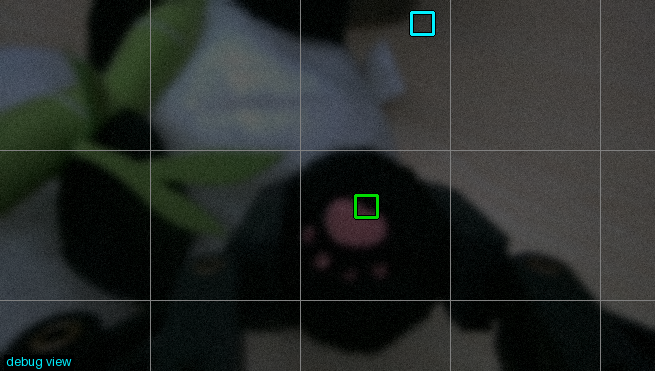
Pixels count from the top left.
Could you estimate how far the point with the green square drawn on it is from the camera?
8.3 centimeters

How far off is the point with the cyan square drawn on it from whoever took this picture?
27.4 centimeters

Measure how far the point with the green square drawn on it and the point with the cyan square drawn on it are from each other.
24.4 centimeters

